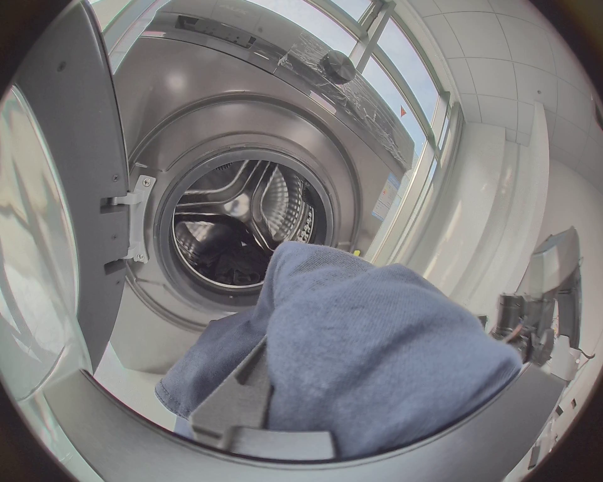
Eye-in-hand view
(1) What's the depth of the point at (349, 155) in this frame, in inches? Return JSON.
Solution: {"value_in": 10.6}
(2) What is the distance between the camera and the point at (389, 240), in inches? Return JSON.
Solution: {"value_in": 74.4}
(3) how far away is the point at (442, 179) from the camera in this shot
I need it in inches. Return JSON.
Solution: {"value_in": 63.8}
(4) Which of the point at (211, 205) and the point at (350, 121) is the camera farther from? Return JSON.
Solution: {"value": "point at (211, 205)"}
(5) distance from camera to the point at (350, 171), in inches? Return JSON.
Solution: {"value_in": 11.3}
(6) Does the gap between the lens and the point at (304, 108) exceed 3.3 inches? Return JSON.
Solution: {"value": true}
